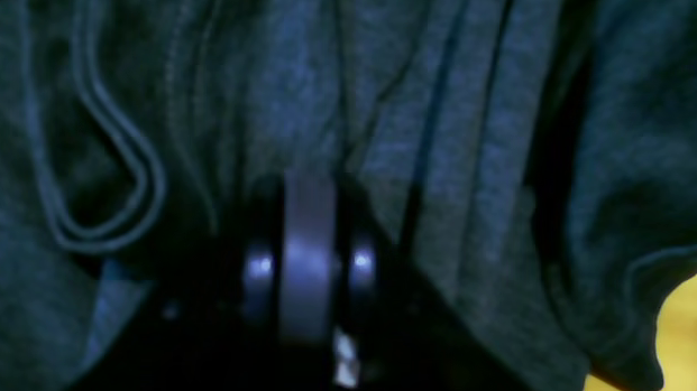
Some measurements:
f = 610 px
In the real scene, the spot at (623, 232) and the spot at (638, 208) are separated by 0.6 centimetres, point to point.
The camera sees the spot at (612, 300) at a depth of 14.4 centimetres.
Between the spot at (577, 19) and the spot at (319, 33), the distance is 6.6 centimetres.
